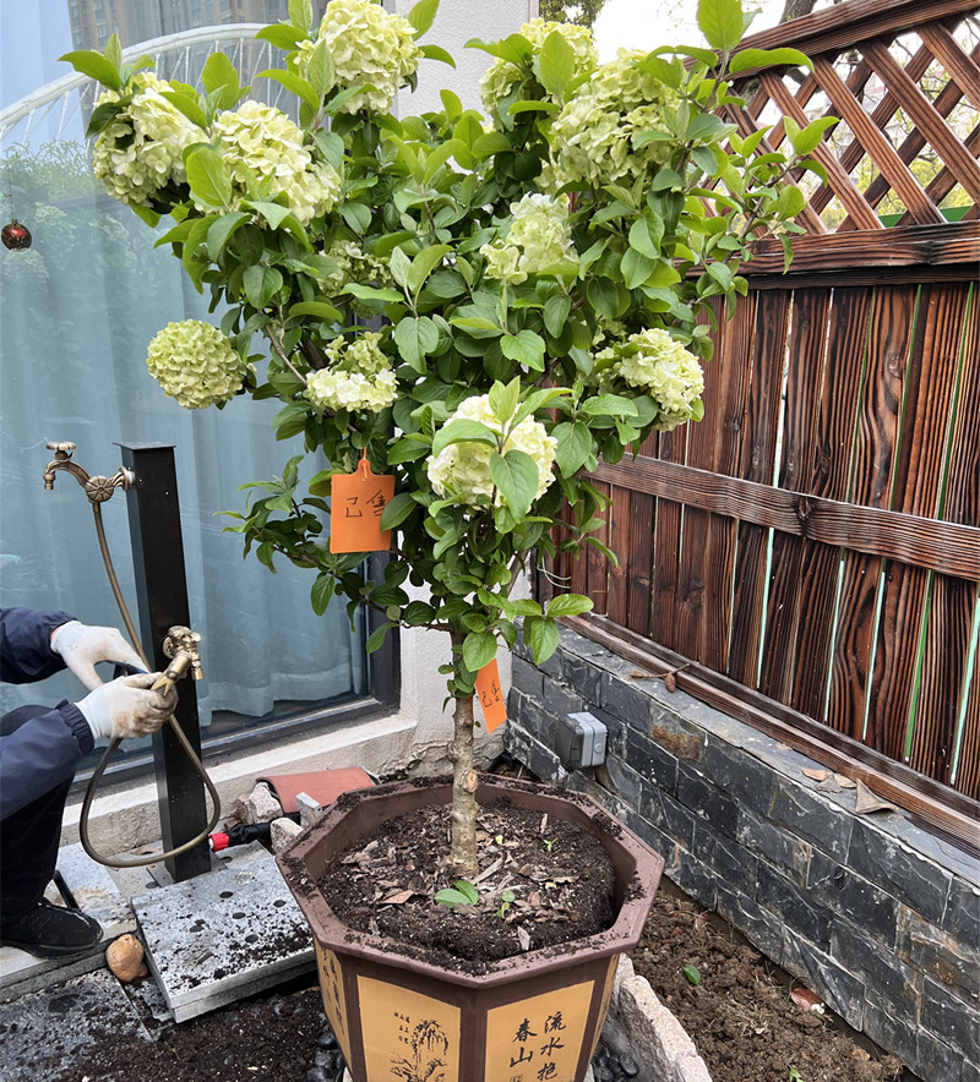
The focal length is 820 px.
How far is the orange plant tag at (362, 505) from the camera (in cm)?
123.5
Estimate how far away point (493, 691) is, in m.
1.35
